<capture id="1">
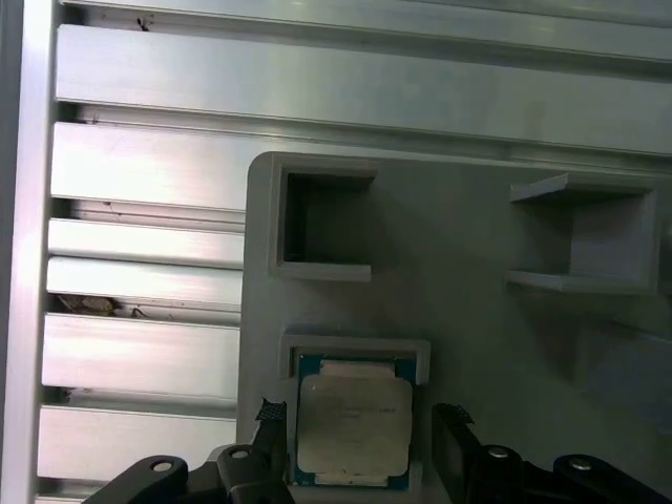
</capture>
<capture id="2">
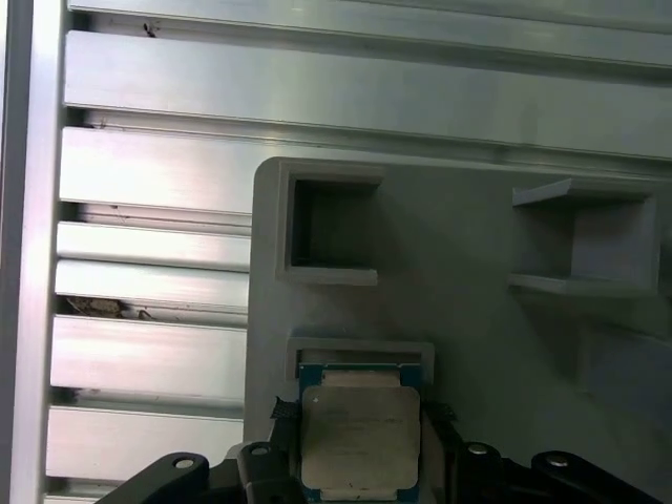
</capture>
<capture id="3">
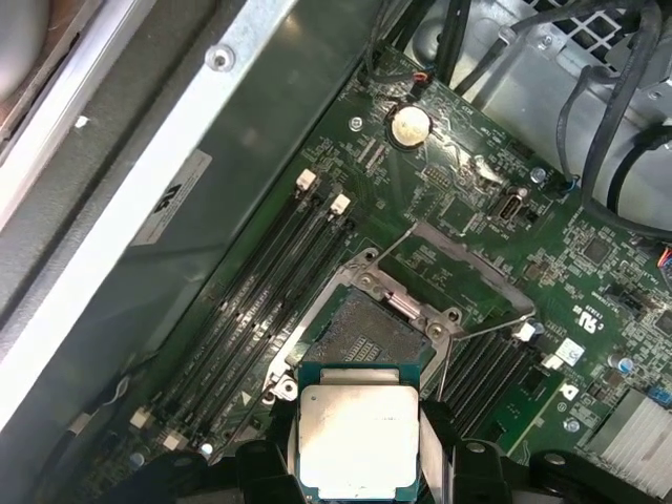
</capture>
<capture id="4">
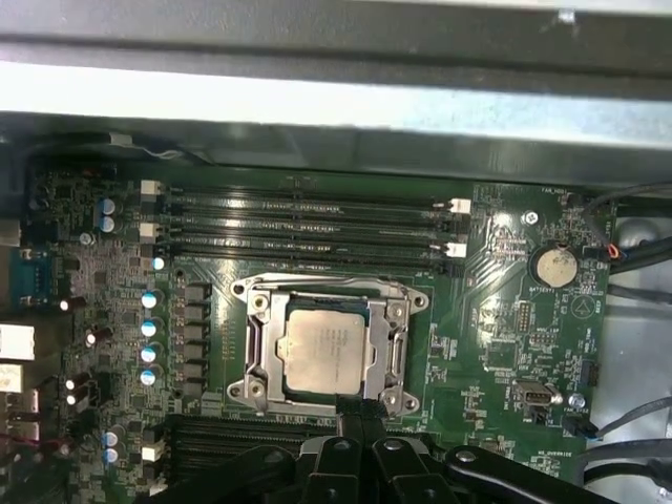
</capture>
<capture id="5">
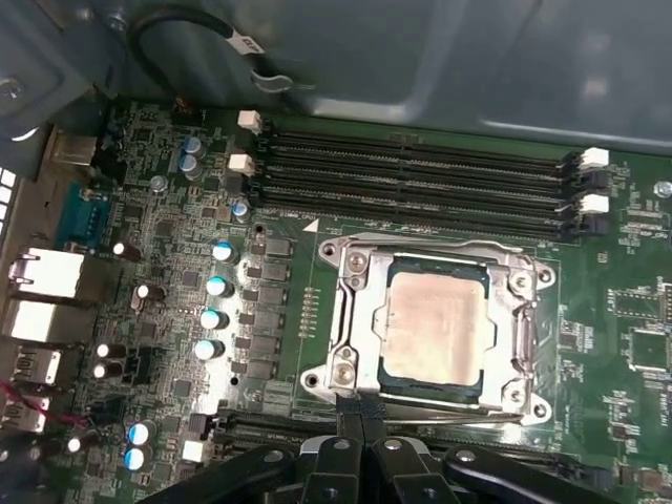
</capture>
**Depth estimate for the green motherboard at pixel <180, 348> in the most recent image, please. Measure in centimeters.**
Approximately 17.8 cm.

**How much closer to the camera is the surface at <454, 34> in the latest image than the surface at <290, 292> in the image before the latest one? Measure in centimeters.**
7.6 cm.

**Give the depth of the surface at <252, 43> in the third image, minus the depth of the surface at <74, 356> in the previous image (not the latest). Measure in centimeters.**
-15.6 cm.

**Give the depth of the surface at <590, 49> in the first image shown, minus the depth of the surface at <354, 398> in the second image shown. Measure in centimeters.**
2.7 cm.

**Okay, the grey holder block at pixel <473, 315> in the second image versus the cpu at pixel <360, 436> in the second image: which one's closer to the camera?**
The cpu.

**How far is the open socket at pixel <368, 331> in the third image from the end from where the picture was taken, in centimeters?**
Approximately 22.4 cm.

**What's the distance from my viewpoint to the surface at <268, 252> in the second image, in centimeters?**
Approximately 17.1 cm.

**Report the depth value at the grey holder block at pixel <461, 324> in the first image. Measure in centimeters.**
Approximately 17.2 cm.

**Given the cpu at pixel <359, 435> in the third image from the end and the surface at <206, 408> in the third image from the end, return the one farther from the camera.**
The surface at <206, 408> in the third image from the end.

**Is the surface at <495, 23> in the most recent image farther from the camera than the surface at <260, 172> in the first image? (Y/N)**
N.

